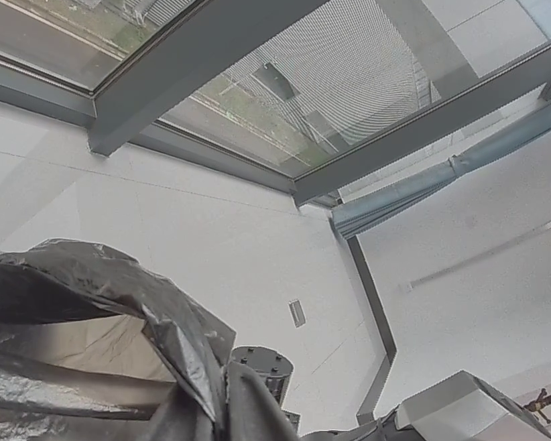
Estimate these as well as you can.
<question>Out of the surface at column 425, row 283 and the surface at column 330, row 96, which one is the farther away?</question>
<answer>Probably the surface at column 425, row 283.</answer>
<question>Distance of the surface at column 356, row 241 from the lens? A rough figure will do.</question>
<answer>Depth: 273 cm.</answer>
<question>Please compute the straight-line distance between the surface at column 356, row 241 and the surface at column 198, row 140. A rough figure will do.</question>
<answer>It comes to 182 cm.</answer>
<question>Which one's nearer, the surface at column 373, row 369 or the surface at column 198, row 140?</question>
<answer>The surface at column 198, row 140.</answer>
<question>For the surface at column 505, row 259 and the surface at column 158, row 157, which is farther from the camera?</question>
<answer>That would be the surface at column 505, row 259.</answer>
